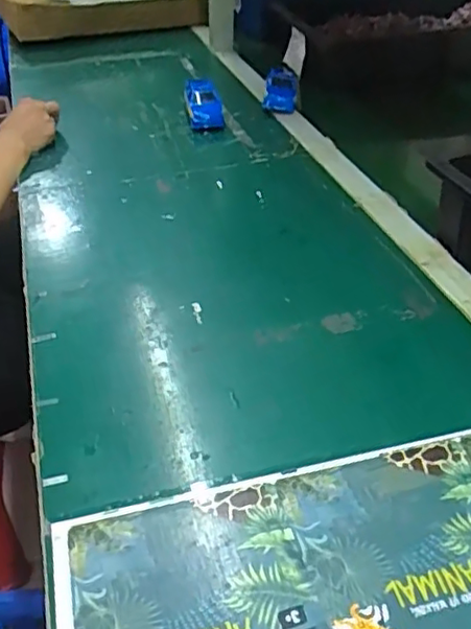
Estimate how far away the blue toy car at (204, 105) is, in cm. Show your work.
Edges: (204, 78), (204, 131)
True span ≈ 7.8 cm
Span in the image = 131 - 78 = 53 px
Focal length ≈ 630 px
Distance from the camera = focal length × true span / span in the image = 630 × 7.8 / 53 = 92.7 cm
